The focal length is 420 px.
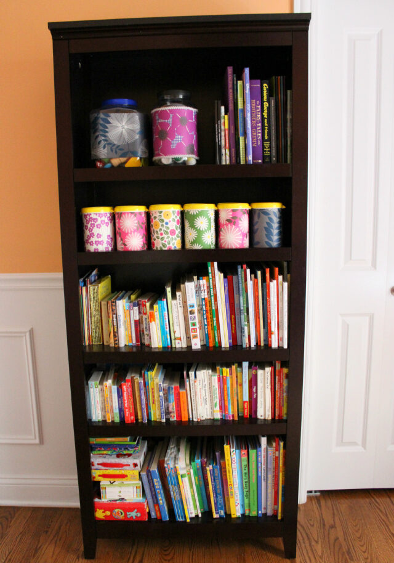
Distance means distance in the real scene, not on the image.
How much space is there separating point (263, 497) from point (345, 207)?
3.87 feet

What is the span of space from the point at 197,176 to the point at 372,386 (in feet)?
4.01

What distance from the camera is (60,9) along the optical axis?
5.31 ft

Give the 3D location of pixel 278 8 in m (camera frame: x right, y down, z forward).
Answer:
(0.31, -1.03, 1.58)

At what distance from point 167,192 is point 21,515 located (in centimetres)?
154

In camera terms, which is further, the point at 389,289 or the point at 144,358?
the point at 389,289

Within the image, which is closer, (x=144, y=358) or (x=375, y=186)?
(x=144, y=358)

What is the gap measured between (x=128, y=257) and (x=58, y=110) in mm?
516

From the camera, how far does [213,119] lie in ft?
5.34

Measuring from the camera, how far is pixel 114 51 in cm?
135

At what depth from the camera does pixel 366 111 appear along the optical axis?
1.67 metres

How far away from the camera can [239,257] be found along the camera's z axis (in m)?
1.39

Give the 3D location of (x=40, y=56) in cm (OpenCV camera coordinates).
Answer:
(-61, -89, 165)

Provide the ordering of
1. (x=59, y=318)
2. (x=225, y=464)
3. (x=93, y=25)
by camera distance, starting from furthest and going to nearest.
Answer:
1. (x=59, y=318)
2. (x=225, y=464)
3. (x=93, y=25)

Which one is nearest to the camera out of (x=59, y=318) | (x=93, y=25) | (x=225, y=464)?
(x=93, y=25)

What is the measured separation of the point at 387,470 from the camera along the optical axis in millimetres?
1910

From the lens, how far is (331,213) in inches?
68.3

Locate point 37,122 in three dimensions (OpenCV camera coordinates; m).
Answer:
(-0.65, -0.64, 1.70)

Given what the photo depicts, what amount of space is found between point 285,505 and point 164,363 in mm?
673

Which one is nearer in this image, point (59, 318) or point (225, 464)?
point (225, 464)

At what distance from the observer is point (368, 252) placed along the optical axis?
5.80 feet

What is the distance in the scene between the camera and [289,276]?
141 centimetres

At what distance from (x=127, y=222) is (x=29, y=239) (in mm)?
593
